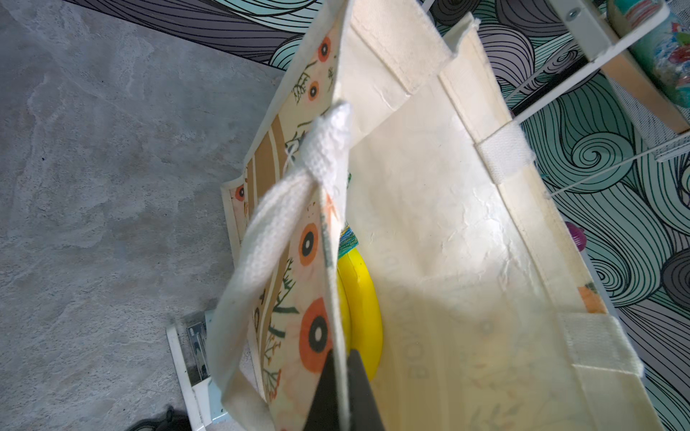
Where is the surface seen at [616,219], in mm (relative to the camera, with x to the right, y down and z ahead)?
(693, -3, 602)

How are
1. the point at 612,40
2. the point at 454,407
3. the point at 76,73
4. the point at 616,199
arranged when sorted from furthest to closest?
the point at 616,199 → the point at 76,73 → the point at 454,407 → the point at 612,40

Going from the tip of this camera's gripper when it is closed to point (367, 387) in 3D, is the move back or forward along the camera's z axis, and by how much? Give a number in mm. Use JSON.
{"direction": "back", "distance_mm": 22}

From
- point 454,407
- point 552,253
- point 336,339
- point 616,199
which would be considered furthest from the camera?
point 616,199

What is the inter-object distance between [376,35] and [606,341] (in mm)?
256

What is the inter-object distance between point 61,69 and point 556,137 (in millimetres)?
1067

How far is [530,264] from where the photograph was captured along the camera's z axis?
21.4 cm

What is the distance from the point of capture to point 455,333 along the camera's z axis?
263 millimetres

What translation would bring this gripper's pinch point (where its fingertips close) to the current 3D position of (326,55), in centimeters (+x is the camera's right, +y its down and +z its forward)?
(-0.5, -12.0, 1.3)

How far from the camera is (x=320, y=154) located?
8.2cm

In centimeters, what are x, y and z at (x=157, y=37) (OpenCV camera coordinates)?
(-29.9, -28.1, 39.4)

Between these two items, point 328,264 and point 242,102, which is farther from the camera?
point 242,102

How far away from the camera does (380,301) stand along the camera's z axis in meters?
0.309

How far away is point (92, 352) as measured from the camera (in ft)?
0.774

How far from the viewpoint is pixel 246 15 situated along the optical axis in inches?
16.90

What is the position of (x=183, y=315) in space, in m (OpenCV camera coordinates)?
(-0.180, 0.102, 0.277)

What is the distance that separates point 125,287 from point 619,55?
478 millimetres

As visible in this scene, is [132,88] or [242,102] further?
[242,102]

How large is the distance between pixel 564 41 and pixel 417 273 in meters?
0.723

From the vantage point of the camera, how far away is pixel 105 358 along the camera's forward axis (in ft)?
0.781

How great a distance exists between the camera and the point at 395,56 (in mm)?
137

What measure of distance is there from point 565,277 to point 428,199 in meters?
0.124

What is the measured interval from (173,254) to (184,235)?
0.083ft

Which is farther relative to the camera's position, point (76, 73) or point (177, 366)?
point (76, 73)

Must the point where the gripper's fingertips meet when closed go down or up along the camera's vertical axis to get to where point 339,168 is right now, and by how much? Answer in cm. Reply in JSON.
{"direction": "up", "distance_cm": 6.8}

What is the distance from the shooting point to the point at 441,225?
251mm

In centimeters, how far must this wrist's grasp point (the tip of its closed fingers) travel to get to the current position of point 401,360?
23.1
